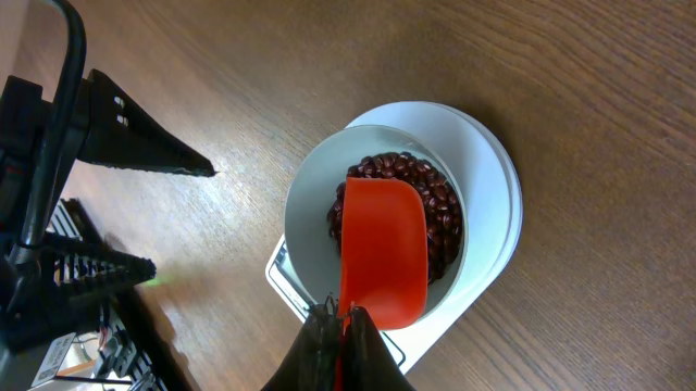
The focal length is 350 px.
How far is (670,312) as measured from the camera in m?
0.202

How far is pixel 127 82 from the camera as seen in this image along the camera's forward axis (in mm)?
495

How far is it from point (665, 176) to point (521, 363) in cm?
14.7

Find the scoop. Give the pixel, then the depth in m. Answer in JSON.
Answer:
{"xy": [381, 250], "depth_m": 0.116}

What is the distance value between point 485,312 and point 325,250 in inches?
4.86

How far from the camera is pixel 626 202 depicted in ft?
0.692

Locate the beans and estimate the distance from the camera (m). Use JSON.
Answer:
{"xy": [437, 206], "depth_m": 0.219}

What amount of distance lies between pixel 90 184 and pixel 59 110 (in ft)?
1.703

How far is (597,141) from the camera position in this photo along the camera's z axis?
218mm

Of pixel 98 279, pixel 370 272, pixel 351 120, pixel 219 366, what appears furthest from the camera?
pixel 219 366

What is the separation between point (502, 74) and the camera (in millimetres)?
245

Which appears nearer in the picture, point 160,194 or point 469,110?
point 469,110

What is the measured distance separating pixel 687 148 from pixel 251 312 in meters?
0.375

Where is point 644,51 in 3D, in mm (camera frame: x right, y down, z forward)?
(176, -84, 206)

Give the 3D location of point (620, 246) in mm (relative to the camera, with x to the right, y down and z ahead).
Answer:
(168, 31, 213)

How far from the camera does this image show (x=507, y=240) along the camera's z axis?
22.0 centimetres

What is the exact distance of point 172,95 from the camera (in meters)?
0.441

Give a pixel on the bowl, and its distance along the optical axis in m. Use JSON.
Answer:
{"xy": [310, 206], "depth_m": 0.250}

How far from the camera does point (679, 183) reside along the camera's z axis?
0.199m

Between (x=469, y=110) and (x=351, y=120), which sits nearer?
(x=469, y=110)
